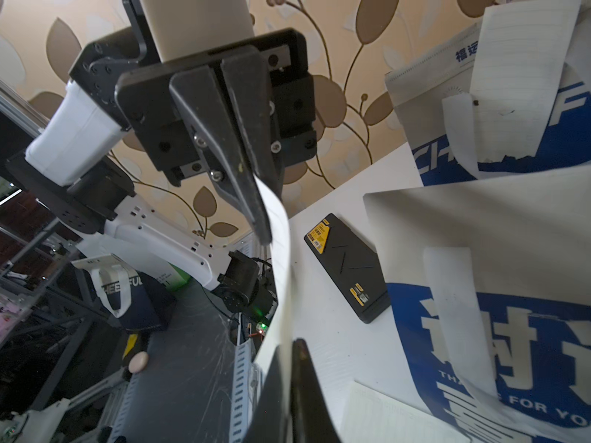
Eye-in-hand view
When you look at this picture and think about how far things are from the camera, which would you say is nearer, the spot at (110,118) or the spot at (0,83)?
The spot at (110,118).
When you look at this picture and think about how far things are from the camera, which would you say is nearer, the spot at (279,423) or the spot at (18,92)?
The spot at (279,423).
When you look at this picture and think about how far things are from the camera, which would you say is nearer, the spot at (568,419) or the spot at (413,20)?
The spot at (568,419).
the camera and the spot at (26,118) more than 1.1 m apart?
No.
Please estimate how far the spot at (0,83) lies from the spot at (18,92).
0.029 m.
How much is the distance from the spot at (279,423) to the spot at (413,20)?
0.745 m.
